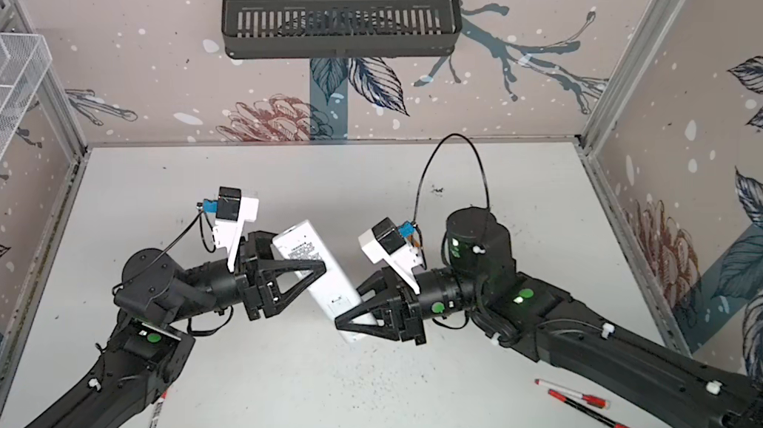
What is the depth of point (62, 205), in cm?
122.0
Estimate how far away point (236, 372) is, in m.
0.905
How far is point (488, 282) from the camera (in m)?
0.611
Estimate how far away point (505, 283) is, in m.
0.635
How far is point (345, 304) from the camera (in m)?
0.661
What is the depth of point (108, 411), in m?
0.530
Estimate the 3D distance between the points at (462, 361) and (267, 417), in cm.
33.4
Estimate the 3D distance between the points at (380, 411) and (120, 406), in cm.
45.6
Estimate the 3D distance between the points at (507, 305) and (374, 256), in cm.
15.7
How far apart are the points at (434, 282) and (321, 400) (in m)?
0.337
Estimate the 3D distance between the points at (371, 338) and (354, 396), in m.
0.104
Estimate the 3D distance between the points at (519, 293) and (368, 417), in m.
0.366
